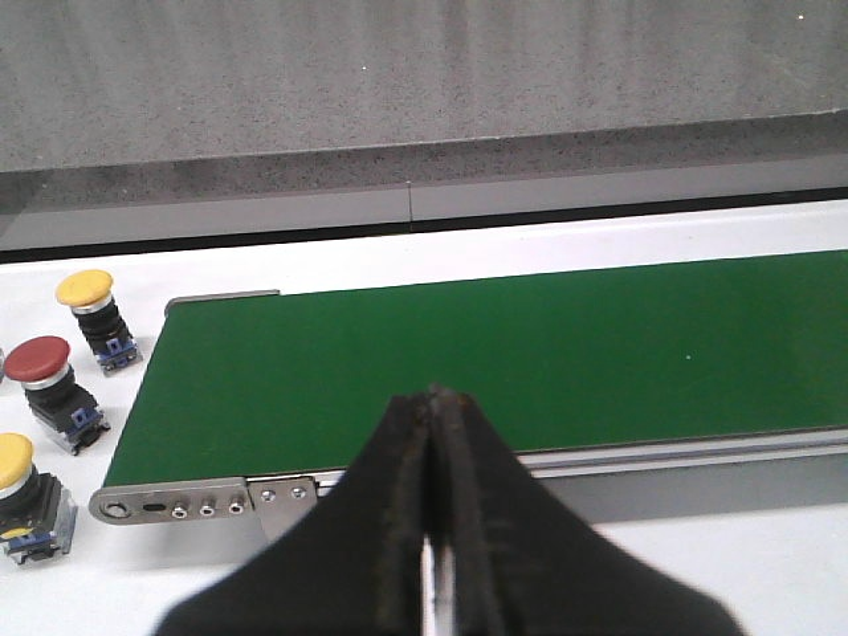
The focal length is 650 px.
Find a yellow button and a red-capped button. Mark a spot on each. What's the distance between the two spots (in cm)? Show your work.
Yellow button: at (84, 288), depth ≈ 46.3 cm
Red-capped button: at (40, 358), depth ≈ 40.4 cm
Difference in the image plane ≈ 4.3 cm
Depth difference = 46.3 − 40.4 = 5.9 cm
Distance = √(difference in the image plane² + depth difference²) = √(4.3² + 5.9²) = 7.3 cm
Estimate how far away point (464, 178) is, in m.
0.594
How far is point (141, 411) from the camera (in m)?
0.375
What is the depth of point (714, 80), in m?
0.634
